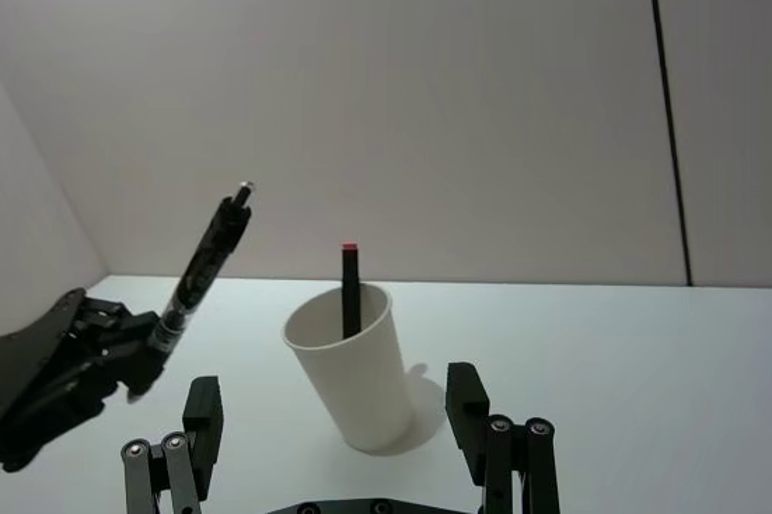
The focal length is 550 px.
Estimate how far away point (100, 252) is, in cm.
106.3
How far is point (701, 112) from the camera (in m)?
0.421
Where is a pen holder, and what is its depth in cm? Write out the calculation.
Location: (356, 374)
Endpoints: (332, 291), (363, 450)
Apparent size = √((363 - 332)² + (450 - 291)²) = 162 px
Actual size ≈ 13.1 cm
Depth = focal length × actual size / apparent size = 550 × 13.1 / 162 = 44.5 cm
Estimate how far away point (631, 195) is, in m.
0.481
